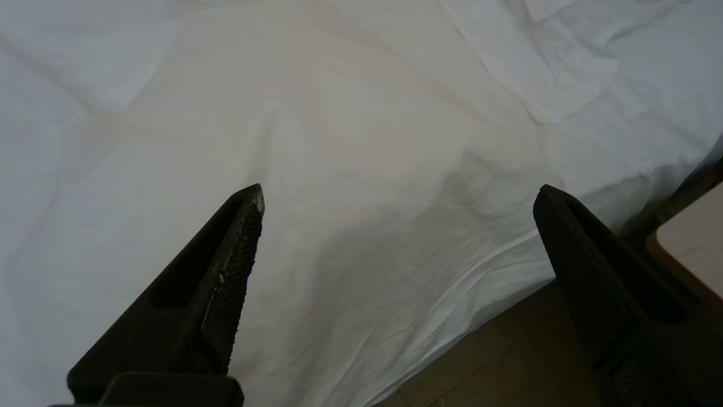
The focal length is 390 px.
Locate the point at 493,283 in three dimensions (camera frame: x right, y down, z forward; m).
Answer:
(0.114, 0.069, 0.337)

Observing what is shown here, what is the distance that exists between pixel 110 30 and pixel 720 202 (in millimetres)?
626

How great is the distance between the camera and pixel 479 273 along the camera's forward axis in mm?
324

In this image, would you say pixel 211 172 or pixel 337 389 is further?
pixel 337 389

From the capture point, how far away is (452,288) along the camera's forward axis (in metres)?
0.314

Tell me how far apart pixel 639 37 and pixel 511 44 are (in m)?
0.152

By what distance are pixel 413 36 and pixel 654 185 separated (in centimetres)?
32.6

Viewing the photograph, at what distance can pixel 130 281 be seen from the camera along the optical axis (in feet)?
0.723

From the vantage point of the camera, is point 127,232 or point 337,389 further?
point 337,389

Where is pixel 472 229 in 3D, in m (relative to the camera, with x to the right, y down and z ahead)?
(0.085, 0.020, 0.300)

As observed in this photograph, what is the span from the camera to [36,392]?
21.2 cm

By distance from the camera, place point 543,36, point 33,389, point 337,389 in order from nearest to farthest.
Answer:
point 33,389 → point 337,389 → point 543,36

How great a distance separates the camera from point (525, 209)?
0.996 feet

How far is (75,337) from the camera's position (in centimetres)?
21.3

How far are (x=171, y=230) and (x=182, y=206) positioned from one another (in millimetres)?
16

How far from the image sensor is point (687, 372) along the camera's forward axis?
0.220 feet

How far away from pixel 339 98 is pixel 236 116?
73mm

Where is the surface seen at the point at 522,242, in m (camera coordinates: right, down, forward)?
(0.131, 0.032, 0.317)

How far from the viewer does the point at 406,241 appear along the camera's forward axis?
0.890ft

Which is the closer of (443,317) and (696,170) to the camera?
(443,317)

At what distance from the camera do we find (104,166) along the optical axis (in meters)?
0.251

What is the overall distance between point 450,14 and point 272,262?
38.4 cm

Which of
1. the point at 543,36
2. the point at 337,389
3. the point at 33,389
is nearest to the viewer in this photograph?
the point at 33,389
